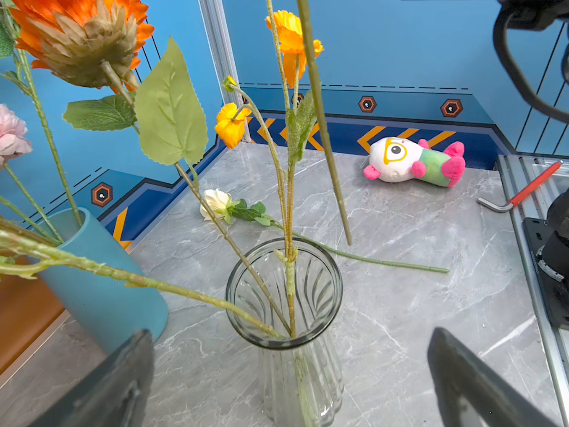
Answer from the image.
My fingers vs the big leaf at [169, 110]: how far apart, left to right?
Left 99 mm
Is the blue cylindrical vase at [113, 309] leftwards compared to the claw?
Yes
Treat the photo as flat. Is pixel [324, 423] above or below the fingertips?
Below
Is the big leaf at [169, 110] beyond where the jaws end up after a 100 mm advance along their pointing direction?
Yes
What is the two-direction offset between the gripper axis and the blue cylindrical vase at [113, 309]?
Left 226 mm, down 212 mm
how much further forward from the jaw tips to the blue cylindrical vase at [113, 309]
198 mm
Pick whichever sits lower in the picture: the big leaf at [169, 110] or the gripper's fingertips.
The gripper's fingertips
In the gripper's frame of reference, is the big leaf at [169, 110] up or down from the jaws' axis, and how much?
Up 33 mm
